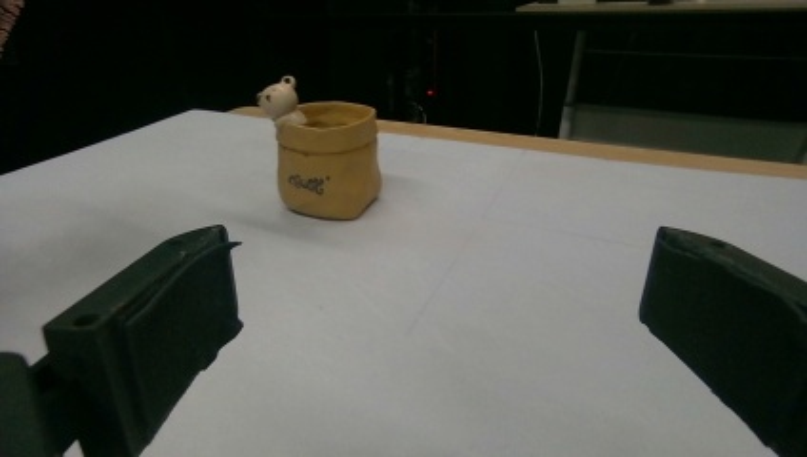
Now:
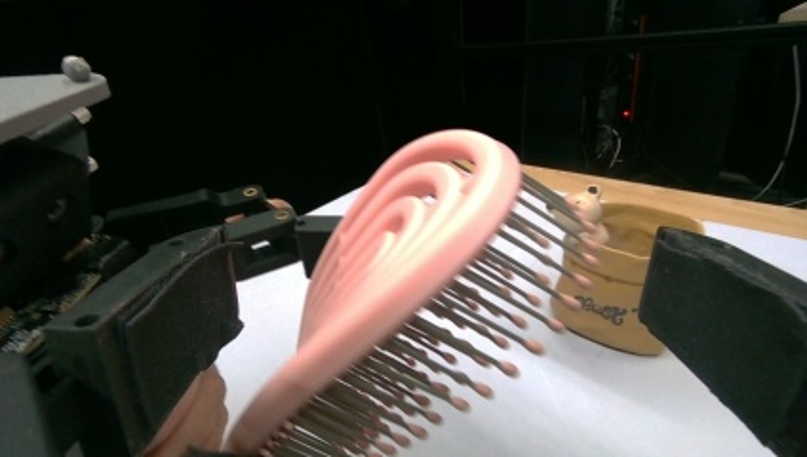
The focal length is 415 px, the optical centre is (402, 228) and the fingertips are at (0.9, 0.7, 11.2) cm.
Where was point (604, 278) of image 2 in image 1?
[303, 154]
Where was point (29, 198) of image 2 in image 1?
out of view
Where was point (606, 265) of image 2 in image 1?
[299, 141]
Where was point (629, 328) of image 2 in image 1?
[329, 196]
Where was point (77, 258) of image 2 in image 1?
out of view
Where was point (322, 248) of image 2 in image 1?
out of view
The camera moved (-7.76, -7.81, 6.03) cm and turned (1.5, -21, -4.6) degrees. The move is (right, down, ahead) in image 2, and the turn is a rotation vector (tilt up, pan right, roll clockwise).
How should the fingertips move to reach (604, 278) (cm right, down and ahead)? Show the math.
In image 1: (303, 154)
Lens distortion: small
With the camera's turn undone = (303, 154) rotated by (-1.5, 21, 4.6) degrees = (463, 165)
Disparity in x = 463 − 604 = -141 px
Pixels from centre = 463 − 402 = 61 px
Depth = (focal length × move right − pixels from centre × move ahead) ÷ disparity = (415 × (-7.76) − 61 × 6.03) ÷ (-141) = (-3220.4 − 367.83) ÷ (-141) = -3588.23 ÷ (-141) = 25.4 cm
Right of the camera = (x − centre x) × depth ÷ focal length = (604 − 402) × 25.4 ÷ 415 = 12.4 cm
Down from the camera = (y − centre y) × depth ÷ focal length = (278 − 228) × 25.4 ÷ 415 = 3.1 cm
From the fingertips = (right, down, depth) − fingertips = (12.4, 3.1, 25.4) − (0.9, 0.7, 11.2) = (11.5, 2.4, 14.2) cm
Between the fingers? no
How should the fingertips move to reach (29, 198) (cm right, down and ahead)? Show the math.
In image 1: out of view, so can't triangulate
Depth ≈ 10.8 cm
Right of the camera = (x − centre x) × depth ÷ focal length = (29 − 402) × 10.8 ÷ 415 = -9.7 cm
Down from the camera = (y − centre y) × depth ÷ focal length = (198 − 228) × 10.8 ÷ 415 = -0.8 cm
From the fingertips = (right, down, depth) − fingertips = (-9.7, -0.8, 10.8) − (0.9, 0.7, 11.2) = (-10.6, -1.5, -0.4) cm
Between the fingers? no
